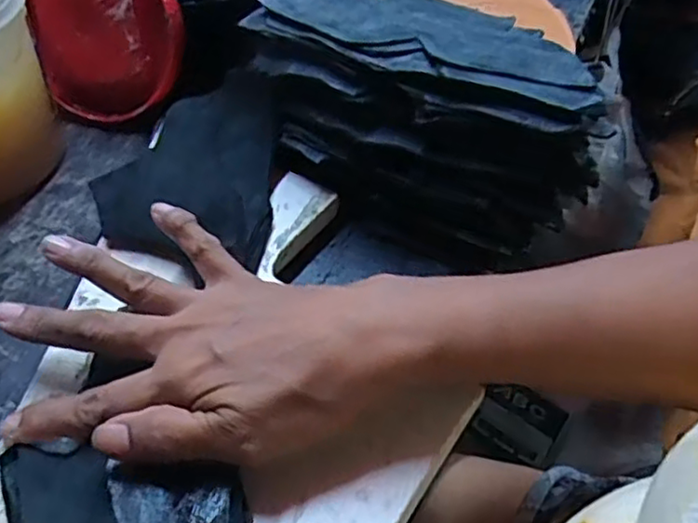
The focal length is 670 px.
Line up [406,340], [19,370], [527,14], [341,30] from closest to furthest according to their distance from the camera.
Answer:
[406,340] → [19,370] → [341,30] → [527,14]

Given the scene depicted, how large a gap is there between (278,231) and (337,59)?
103 mm

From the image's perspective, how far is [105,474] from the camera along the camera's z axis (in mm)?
272

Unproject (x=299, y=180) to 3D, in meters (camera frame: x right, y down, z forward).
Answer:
(-0.032, -0.052, 0.422)

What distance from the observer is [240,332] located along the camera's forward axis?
277mm

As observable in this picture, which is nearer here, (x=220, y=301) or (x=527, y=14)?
(x=220, y=301)

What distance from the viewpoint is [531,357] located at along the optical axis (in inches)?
11.46

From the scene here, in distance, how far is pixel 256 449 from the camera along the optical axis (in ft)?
0.851

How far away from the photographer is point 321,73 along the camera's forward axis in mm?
378

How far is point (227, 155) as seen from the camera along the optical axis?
0.404m

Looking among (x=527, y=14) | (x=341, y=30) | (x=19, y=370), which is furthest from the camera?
(x=527, y=14)

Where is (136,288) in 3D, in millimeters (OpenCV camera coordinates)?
(-97, 13, 305)

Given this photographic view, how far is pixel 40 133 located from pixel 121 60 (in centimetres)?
7.4

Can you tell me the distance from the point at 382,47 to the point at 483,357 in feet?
0.604

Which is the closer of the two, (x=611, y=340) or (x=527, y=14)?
(x=611, y=340)

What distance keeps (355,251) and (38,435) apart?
7.91 inches

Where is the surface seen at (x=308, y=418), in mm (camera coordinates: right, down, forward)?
(-16, 62, 264)

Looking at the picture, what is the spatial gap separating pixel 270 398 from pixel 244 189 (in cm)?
16.4

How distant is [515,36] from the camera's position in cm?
38.5

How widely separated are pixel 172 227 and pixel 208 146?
9.1cm

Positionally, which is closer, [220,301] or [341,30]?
[220,301]

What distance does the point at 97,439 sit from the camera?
265mm

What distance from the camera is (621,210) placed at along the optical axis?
128.1cm
